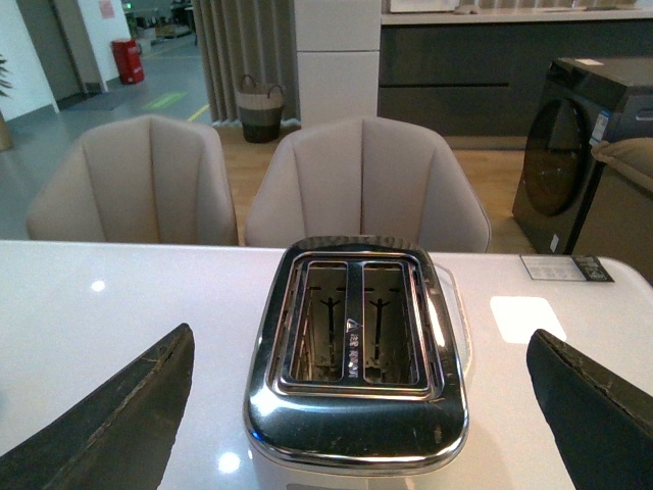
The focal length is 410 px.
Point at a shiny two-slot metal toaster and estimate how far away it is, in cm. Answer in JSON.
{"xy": [357, 405], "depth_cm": 26.2}
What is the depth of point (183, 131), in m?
0.92
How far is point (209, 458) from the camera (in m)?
0.43
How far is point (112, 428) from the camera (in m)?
0.07
